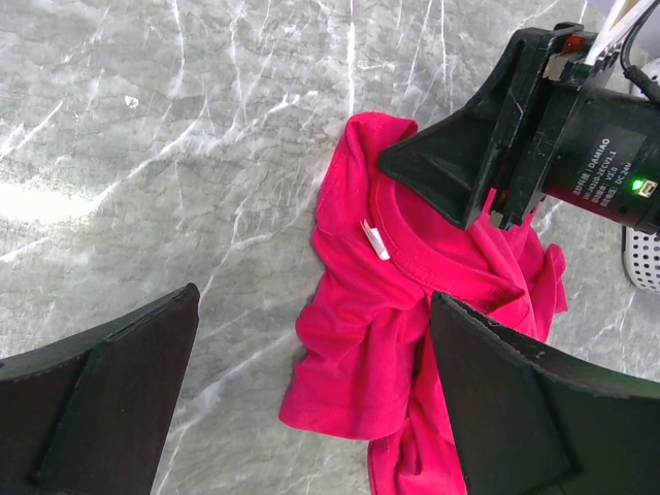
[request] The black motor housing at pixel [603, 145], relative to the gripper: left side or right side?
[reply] Right.
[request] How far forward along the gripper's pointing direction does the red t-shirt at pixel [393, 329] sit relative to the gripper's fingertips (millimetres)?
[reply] 56 millimetres.
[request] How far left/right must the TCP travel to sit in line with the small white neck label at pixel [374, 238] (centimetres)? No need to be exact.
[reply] 4 centimetres to the right.
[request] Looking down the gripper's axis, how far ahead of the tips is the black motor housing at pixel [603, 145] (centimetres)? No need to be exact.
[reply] 7 centimetres.
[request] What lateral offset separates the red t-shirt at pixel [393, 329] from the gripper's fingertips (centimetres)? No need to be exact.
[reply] 5 centimetres to the right.
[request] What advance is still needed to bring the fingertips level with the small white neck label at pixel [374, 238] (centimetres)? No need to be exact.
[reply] 10 centimetres.
